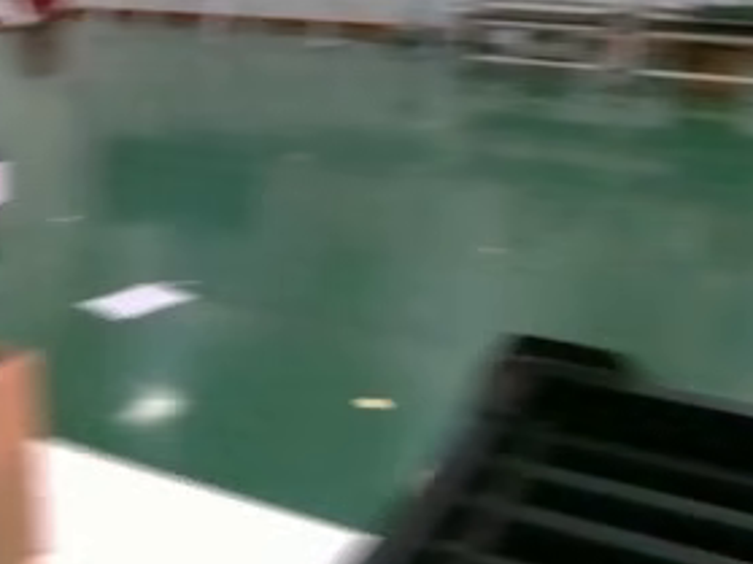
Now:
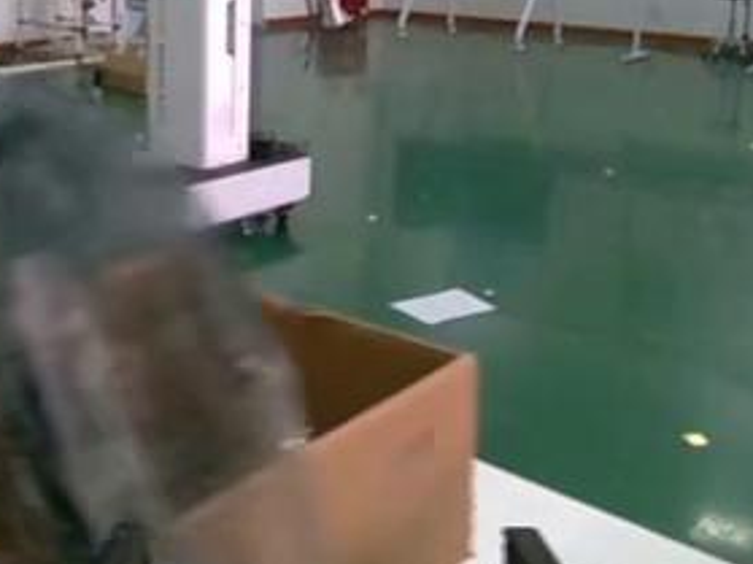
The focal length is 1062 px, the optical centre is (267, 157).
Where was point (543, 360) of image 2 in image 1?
[237, 344]
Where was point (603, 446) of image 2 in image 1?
[291, 421]
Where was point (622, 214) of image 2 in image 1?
[312, 196]
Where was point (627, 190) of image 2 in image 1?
[317, 173]
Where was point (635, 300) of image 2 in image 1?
[323, 278]
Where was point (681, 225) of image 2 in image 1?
[366, 202]
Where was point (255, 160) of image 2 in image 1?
out of view
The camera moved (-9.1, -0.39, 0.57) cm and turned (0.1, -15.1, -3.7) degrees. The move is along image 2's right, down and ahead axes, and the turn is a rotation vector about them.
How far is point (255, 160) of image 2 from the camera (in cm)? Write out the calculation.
Match in image 1: out of view, so can't triangulate
Estimated depth: about 354.5 cm
